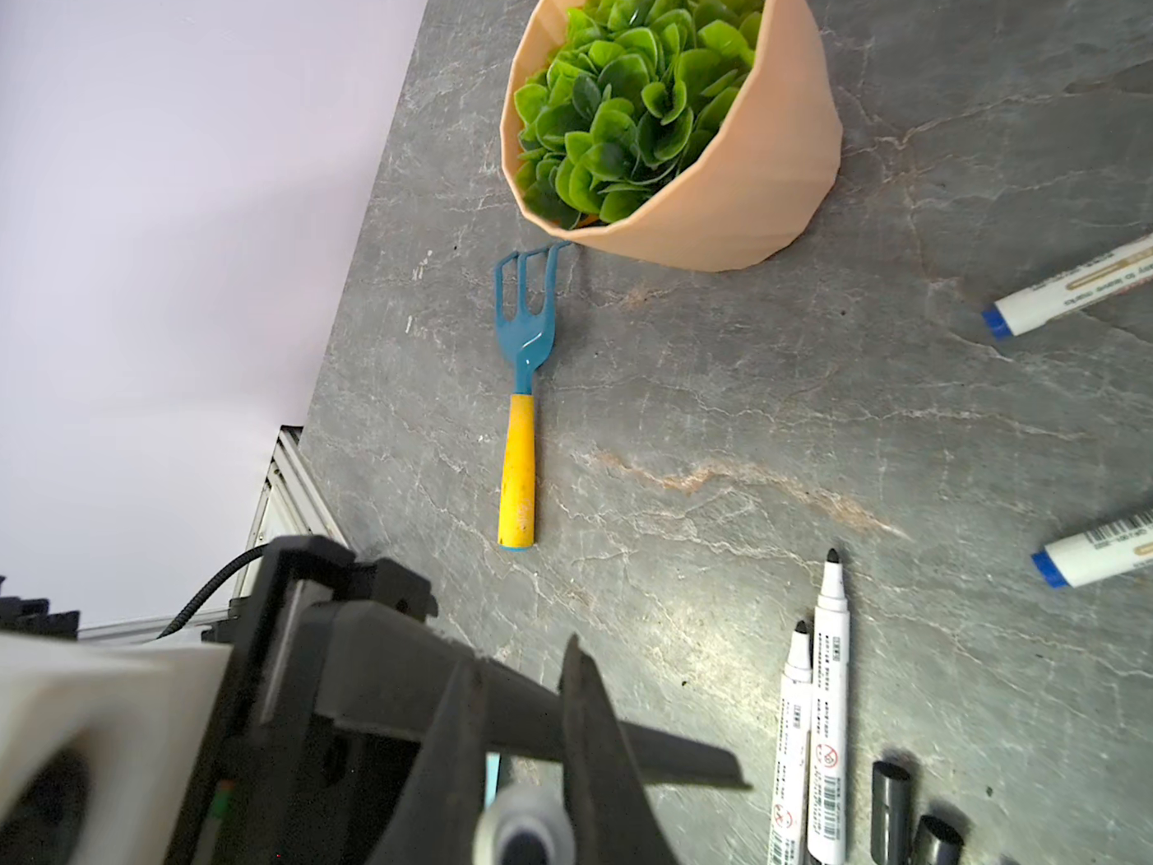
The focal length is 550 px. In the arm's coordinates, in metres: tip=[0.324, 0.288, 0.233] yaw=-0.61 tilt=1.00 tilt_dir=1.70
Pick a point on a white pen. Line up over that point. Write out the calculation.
White pen: at (524, 842)
Where the gripper would land: (874, 567)
Gap right in the image ≈ 0.025 m (measured parallel to the ground, though from here the point appears left of the landing spot)
Gap up in the image ≈ -0.004 m
Image right, in the arm's axes = (cos(yaw), sin(yaw)) = (cos(-0.61), sin(-0.61)) = (0.820, -0.573)
Image up, in the arm's axes = (-sin(yaw), cos(yaw)) = (0.573, 0.820)
Move = gap right × image right + gap up × image up = 0.025 × (0.820, -0.573) + (-0.004) × (0.573, 0.820) = (0.018, -0.018) m
Target = tip + move = (0.324, 0.288) + (0.018, -0.018) = (0.342, 0.270) m
Length of the move = √(0.018² + (-0.018)²) = 0.025 m
Lined up before moving (within 0.02 m)? 0.025 ≥ 0.02, so no
